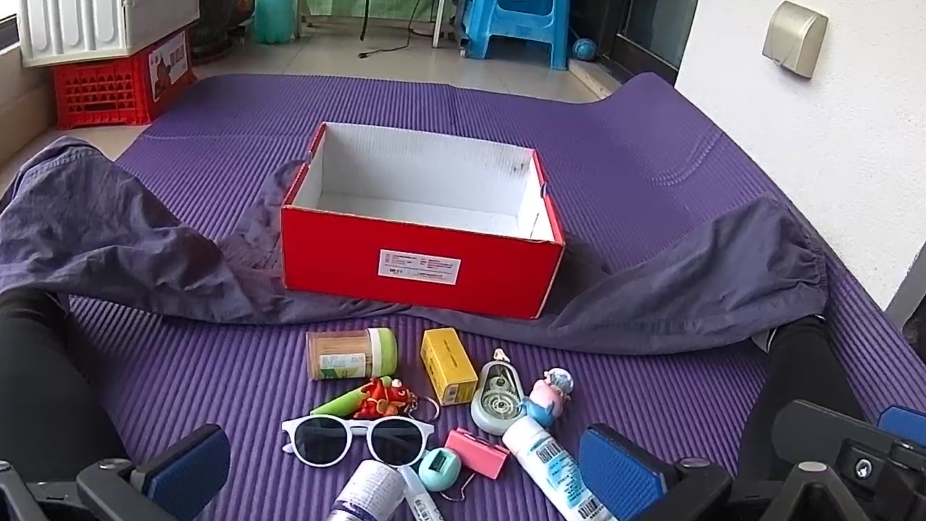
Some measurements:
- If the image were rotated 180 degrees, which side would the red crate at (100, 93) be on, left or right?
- right
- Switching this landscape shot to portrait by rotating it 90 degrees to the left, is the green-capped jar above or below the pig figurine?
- below
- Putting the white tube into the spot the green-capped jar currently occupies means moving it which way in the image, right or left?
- left
